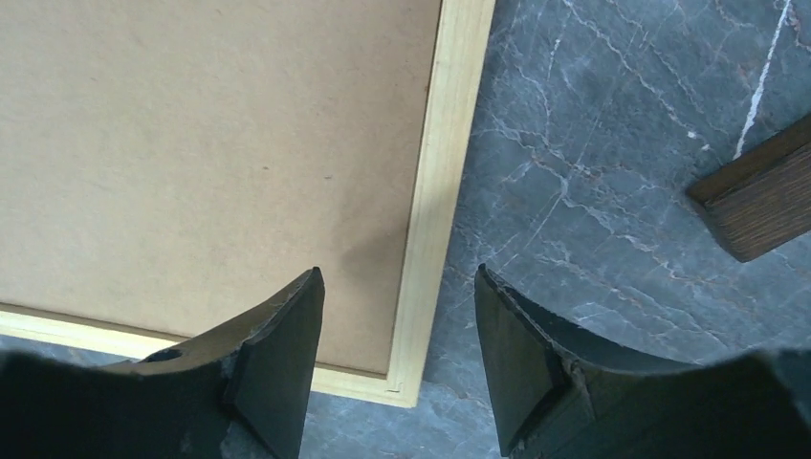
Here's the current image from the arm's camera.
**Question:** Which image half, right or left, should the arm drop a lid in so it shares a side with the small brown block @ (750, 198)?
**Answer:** Right.

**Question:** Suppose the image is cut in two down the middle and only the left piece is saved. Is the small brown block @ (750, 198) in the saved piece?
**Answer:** No.

